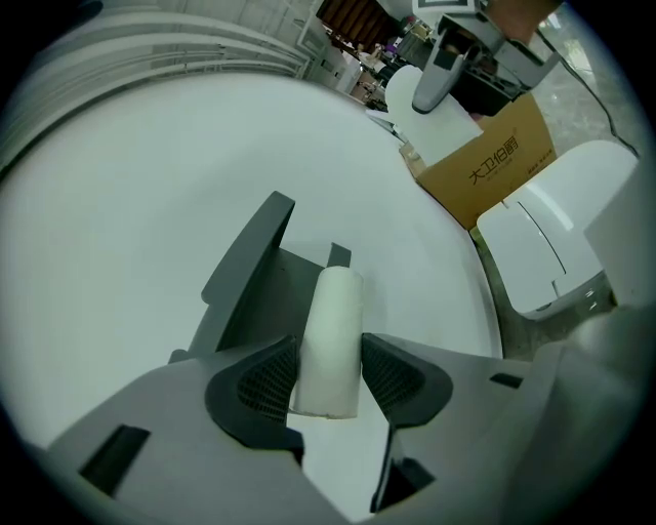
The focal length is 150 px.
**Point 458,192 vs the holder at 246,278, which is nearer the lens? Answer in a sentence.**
Comparing how far point 458,192 and the holder at 246,278 are from the camera, the nearer is the holder at 246,278.

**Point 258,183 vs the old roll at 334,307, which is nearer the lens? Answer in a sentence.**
Comparing how far point 258,183 and the old roll at 334,307 are from the camera, the nearer is the old roll at 334,307.

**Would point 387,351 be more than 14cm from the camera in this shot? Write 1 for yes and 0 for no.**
0

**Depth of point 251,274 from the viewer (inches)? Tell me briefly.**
The camera is separated from point 251,274 by 3.4in.

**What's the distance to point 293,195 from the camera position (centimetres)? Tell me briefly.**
Looking through the camera, point 293,195 is about 26.6cm away.

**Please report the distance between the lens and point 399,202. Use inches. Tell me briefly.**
Point 399,202 has a depth from the camera of 18.7in.

